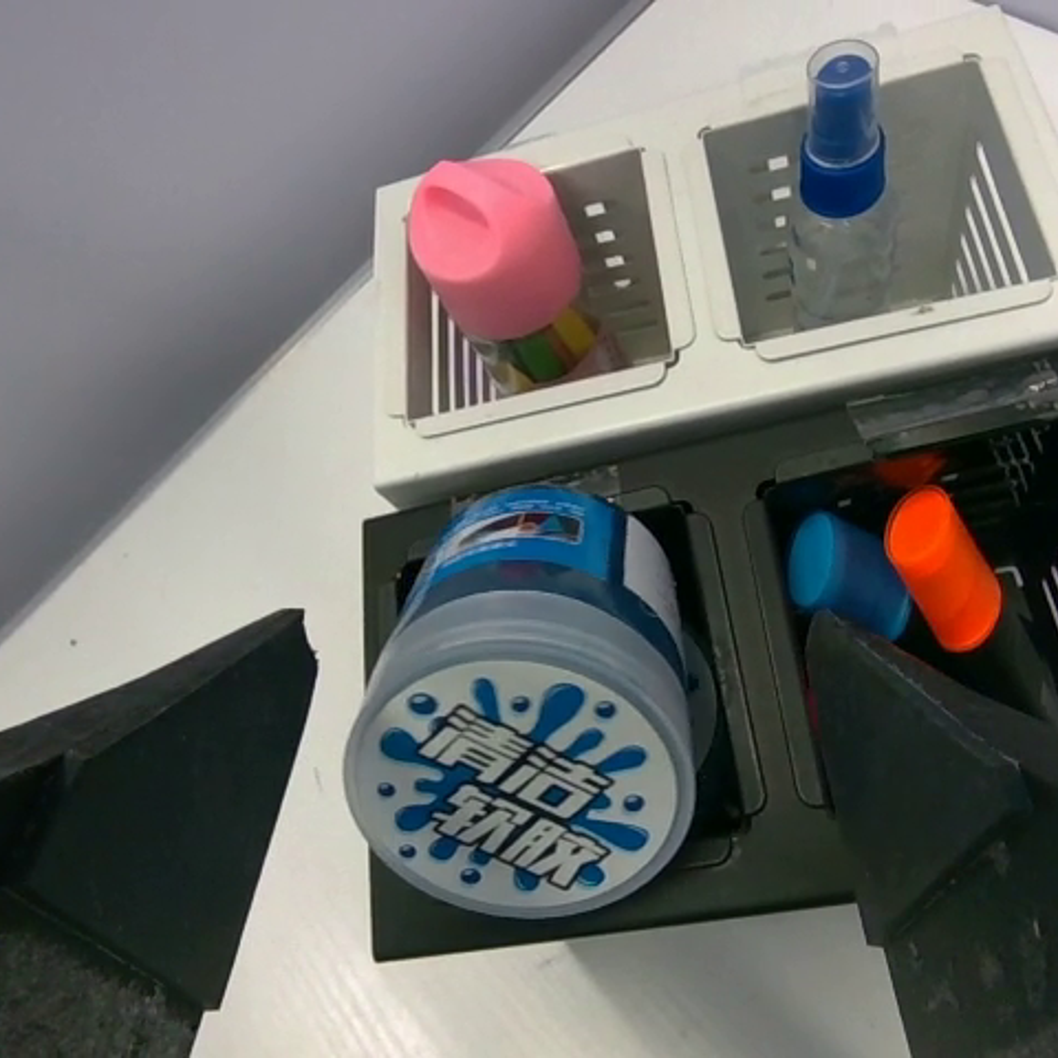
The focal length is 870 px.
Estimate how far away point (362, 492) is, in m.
0.389
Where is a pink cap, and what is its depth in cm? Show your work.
Pixel: (494, 252)
Edge pixels: (456, 162), (531, 332)
Span in pixels = sqrt((531 - 456)^2 + (332 - 162)^2) = 186 px
Physical span ≈ 4.8 cm
Depth = focal length * physical span / span in pixels = 870 * 4.8 / 186 = 22.5 cm
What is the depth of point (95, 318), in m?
0.398
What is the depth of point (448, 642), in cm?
14.9
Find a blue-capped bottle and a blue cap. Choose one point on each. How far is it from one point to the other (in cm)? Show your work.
Blue-capped bottle: pixel (843, 225), depth ≈ 23.9 cm
Blue cap: pixel (843, 148), depth ≈ 21.9 cm
Difference across the image ≈ 1.4 cm
Depth difference = 23.9 - 21.9 = 2.0 cm
Distance = sqrt(difference across the image^2 + depth difference^2) = sqrt(1.4^2 + 2.0^2) = 2.4 cm
